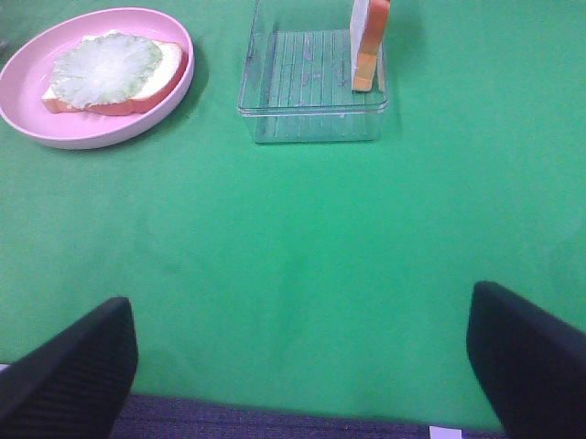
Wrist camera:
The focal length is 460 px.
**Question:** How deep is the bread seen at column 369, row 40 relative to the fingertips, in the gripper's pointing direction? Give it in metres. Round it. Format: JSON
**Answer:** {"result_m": 0.33}

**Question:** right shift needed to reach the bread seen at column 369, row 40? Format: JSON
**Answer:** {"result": true}

